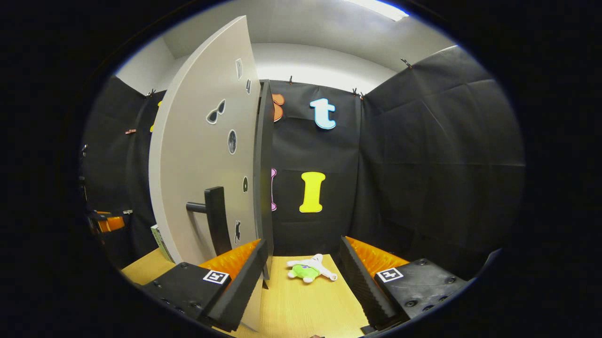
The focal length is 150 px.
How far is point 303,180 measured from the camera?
421 millimetres

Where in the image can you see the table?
(301, 300)

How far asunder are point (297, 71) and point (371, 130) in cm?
38.2

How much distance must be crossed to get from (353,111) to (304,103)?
6.84 inches

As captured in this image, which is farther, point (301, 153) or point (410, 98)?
point (301, 153)

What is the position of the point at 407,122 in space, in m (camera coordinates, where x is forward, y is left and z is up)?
(0.275, -0.246, 0.133)

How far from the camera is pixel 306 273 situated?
235mm

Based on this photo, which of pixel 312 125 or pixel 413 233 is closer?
pixel 413 233

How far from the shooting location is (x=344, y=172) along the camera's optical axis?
44.8cm

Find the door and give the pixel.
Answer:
(201, 154)

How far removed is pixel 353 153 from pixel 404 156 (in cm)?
18.5

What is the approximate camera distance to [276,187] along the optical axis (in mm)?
405

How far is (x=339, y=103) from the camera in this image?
1.489ft

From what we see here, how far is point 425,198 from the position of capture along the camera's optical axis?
222 mm

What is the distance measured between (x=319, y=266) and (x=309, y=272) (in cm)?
2.8

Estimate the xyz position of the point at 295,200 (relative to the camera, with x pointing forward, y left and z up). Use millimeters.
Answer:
(416, 18, -89)

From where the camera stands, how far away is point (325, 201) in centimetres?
43.5

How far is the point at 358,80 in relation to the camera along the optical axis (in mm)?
530

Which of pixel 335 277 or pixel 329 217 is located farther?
pixel 329 217
